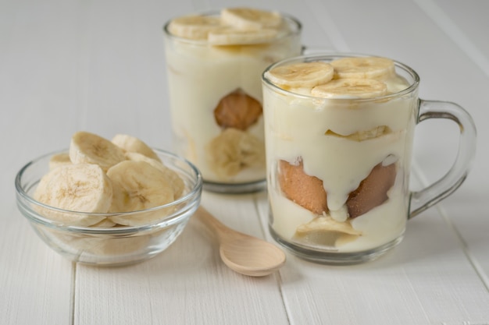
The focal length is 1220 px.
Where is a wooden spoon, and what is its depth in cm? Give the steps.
Pixel: (243, 249)
Edge pixels: (194, 214), (276, 270)
Apparent size = sqrt((276 - 194)^2 + (270 - 214)^2) = 99 px
Physical size ≈ 5.0 cm
Distance = focal length * physical size / apparent size = 1220 * 5.0 / 99 = 61.6 cm
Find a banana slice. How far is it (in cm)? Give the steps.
Pixel: (75, 193)
Edge pixels: (33, 194), (112, 193)
Apparent size = sqrt((112 - 33)^2 + (194 - 193)^2) = 79 px
Physical size ≈ 3.8 cm
Distance = focal length * physical size / apparent size = 1220 * 3.8 / 79 = 58.7 cm
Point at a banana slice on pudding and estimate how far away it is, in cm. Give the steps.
Pixel: (351, 89)
Edge pixels: (311, 90), (387, 87)
Apparent size = sqrt((387 - 311)^2 + (90 - 87)^2) = 76 px
Physical size ≈ 3.6 cm
Distance = focal length * physical size / apparent size = 1220 * 3.6 / 76 = 57.8 cm
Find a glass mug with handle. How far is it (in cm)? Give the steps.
Pixel: (348, 153)
Edge pixels: (340, 263), (356, 55)
Apparent size = sqrt((356 - 340)^2 + (263 - 55)^2) = 209 px
Physical size ≈ 10.1 cm
Distance = focal length * physical size / apparent size = 1220 * 10.1 / 209 = 59.0 cm
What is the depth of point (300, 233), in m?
0.607
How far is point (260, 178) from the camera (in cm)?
69.8
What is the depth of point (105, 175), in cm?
58.3
